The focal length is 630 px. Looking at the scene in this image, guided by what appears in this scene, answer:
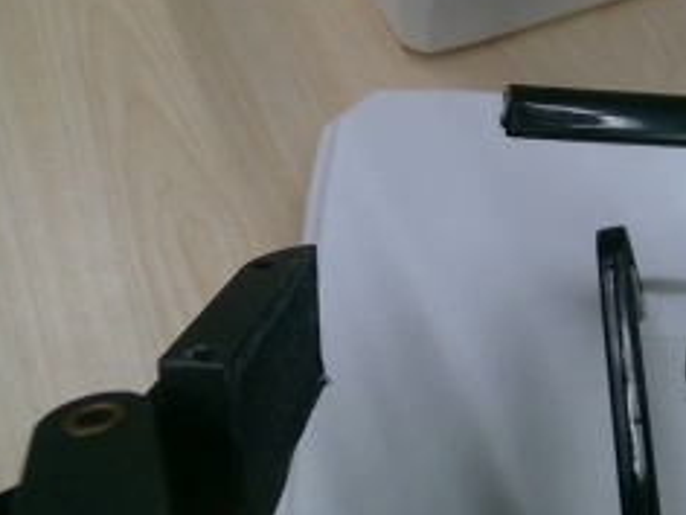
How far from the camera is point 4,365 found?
19.6 cm

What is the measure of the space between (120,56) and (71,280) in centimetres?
8.3

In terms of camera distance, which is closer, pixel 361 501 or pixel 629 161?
pixel 361 501

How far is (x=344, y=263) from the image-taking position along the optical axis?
0.565ft

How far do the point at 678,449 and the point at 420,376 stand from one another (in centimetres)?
6.7

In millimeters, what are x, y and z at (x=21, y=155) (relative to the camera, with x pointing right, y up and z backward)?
(-102, 33, -221)

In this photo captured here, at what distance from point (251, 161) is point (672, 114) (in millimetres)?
136

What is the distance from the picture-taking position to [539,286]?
16.5cm

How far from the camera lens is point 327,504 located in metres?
0.15

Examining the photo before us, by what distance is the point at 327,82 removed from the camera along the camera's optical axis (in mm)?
227

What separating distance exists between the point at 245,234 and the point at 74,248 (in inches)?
2.02

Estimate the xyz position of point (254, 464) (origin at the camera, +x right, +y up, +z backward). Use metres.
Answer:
(-0.010, -0.024, -0.077)

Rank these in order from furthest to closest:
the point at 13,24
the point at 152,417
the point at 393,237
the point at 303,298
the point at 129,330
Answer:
the point at 13,24 → the point at 129,330 → the point at 393,237 → the point at 303,298 → the point at 152,417

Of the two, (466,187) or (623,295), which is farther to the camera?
(466,187)

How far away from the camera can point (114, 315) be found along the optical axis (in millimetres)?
200

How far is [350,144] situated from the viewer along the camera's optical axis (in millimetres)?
186

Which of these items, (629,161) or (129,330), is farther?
(129,330)

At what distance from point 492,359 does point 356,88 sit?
0.11m

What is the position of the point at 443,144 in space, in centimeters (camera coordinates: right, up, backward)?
(3.0, 3.3, -18.3)

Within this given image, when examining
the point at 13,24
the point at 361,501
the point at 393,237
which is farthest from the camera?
the point at 13,24

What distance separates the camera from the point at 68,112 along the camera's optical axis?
0.745ft

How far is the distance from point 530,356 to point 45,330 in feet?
0.46

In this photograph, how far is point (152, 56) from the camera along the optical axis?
234 mm
